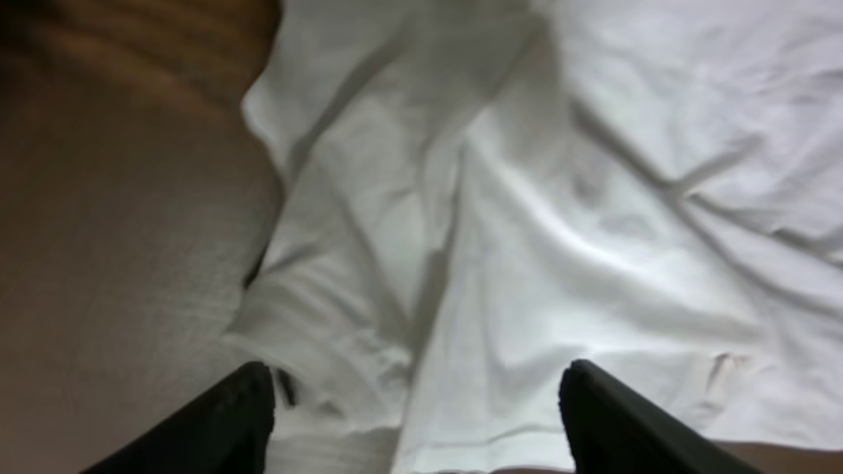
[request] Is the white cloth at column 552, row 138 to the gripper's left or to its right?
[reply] right
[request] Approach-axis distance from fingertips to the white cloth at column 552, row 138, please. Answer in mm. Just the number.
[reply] 116
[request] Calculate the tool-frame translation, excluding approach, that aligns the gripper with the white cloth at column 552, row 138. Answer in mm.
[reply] right by 56 / up by 21
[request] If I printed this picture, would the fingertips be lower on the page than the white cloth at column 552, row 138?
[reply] yes
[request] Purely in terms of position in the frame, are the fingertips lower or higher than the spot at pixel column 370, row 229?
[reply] lower
